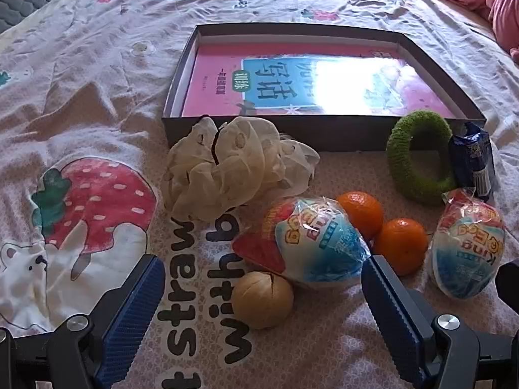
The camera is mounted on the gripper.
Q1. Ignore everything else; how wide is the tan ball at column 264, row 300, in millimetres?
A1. Close to 32 millimetres.

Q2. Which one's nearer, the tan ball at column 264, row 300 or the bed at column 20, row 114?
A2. The tan ball is closer.

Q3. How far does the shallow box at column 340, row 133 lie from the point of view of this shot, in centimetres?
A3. Roughly 24.6 centimetres.

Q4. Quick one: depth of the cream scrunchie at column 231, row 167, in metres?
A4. Its depth is about 0.173 metres.

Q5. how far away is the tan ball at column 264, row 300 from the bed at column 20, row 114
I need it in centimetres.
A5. Around 34.0 centimetres, point to point.

